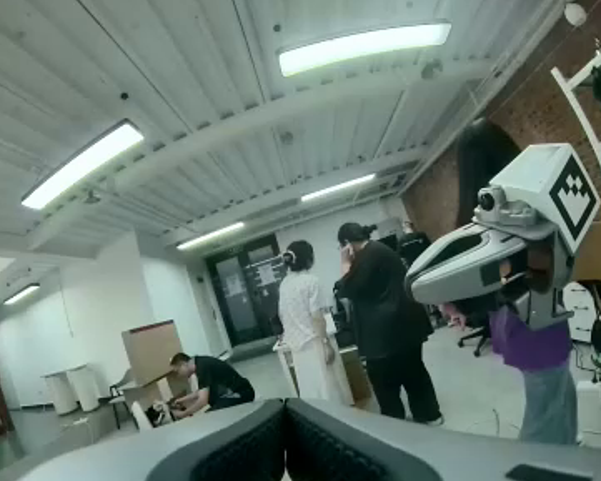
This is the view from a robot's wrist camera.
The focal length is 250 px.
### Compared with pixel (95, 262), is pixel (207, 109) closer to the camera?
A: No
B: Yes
B

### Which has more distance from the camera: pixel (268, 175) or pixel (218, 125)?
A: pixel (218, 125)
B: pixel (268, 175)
B

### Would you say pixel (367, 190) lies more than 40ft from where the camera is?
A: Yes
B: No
B

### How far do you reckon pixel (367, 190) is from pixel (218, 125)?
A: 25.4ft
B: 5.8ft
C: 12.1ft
C

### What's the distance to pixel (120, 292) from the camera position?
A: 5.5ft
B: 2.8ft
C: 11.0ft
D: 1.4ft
C

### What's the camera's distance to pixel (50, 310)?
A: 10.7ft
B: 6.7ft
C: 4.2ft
A

